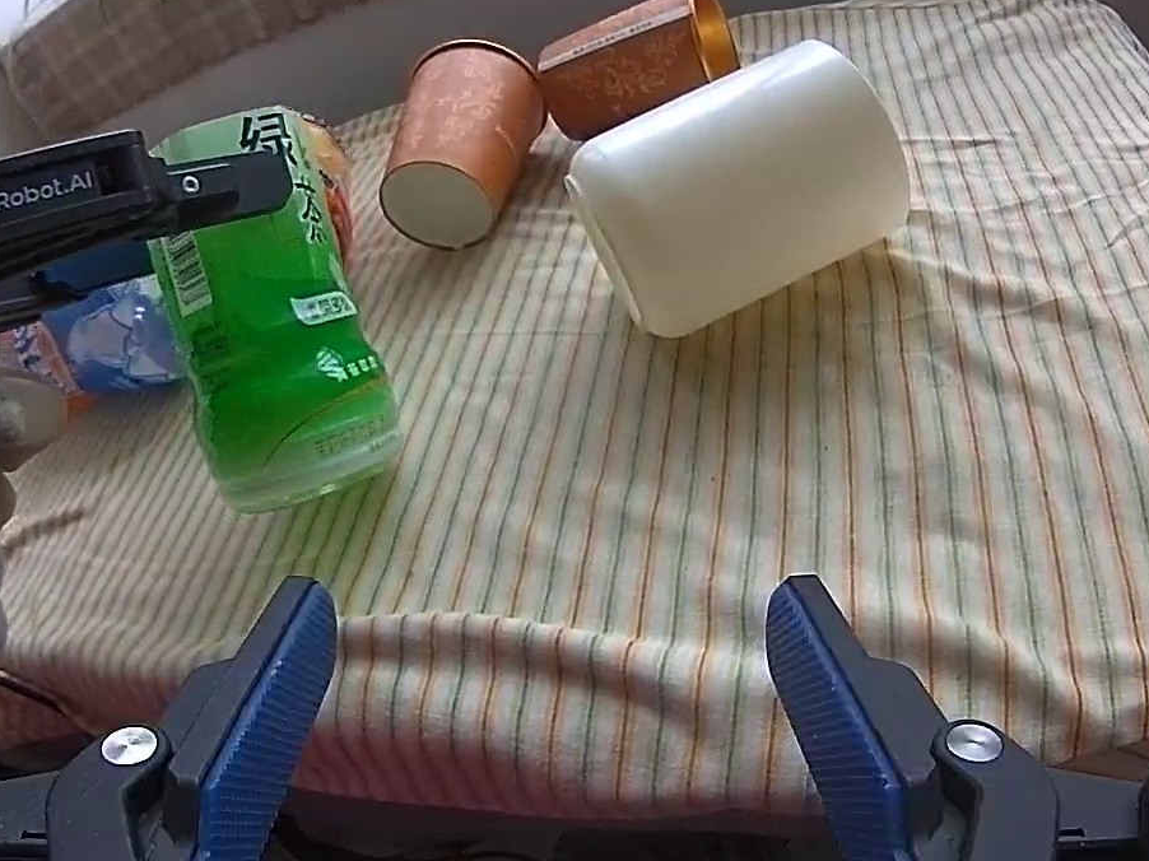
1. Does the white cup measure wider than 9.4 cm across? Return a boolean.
false
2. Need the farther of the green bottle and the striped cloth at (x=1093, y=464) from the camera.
green bottle
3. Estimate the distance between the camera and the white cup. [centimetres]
21.8
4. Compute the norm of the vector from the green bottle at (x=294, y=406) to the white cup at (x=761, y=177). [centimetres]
15.2
